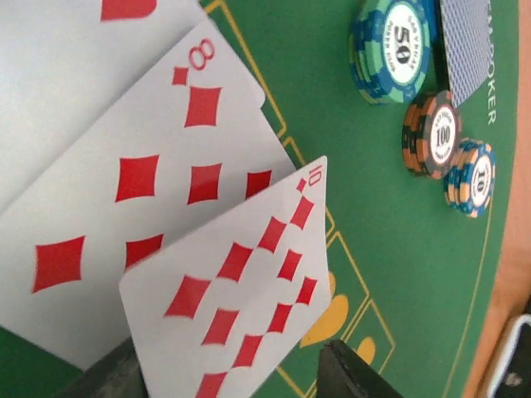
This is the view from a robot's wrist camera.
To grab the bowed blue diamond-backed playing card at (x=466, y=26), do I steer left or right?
Right.
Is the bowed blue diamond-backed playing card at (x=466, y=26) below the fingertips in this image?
No.
